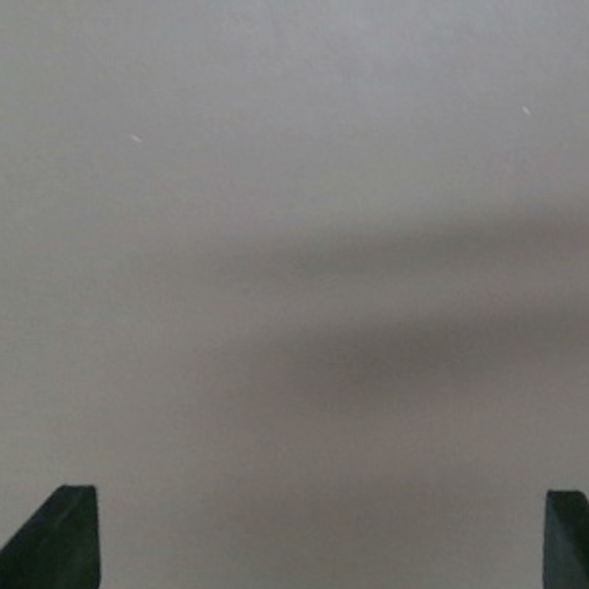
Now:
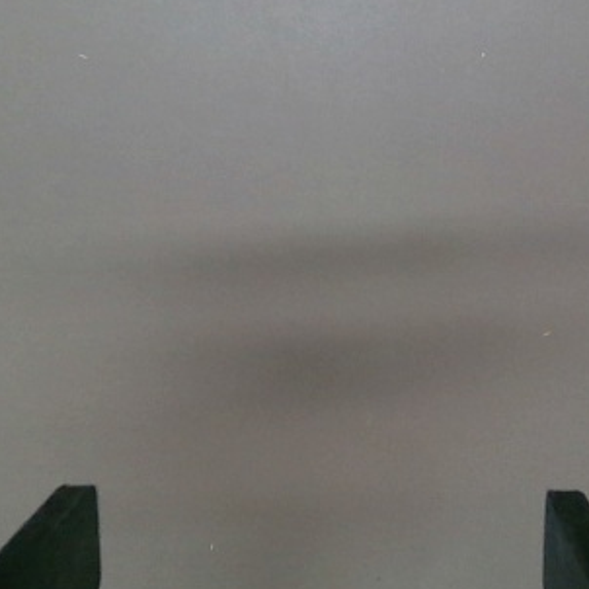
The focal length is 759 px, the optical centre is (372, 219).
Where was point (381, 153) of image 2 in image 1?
[427, 210]
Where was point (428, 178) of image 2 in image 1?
[476, 233]
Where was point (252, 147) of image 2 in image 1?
[300, 211]
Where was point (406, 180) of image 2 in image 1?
[454, 236]
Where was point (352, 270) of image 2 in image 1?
[404, 326]
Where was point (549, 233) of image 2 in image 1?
out of view
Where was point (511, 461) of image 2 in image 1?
hidden
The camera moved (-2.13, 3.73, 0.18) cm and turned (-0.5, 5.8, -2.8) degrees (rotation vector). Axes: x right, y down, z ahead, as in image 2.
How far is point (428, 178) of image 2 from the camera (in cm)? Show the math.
Match in image 1: (476, 233)
Lens distortion: small
With the camera's turn undone = (476, 233) rotated by (0.5, -5.8, 2.8) degrees = (398, 229)
Shift in y = 229 - 178 = 51 px
Pixels from centre = 229 - 219 = 10 px
Depth = (focal length · move down - pixels from centre · move ahead) / shift = (759 · 3.73 - 10 · 0.18) / 51 = (2831.07 - 1.8) / 51 = 2829.27 / 51 = 55.5 cm
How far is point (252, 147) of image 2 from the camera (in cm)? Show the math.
Match in image 1: (300, 211)
Lens distortion: small
With the camera's turn undone = (300, 211) rotated by (0.5, -5.8, 2.8) degrees = (222, 199)
Shift in y = 199 - 147 = 52 px
Pixels from centre = 199 - 219 = -20 px
Depth = (focal length · move down - pixels from centre · move ahead) / shift = (759 · 3.73 - (-20) · 0.18) / 52 = (2831.07 - (-3.6)) / 52 = 2834.67 / 52 = 54.5 cm
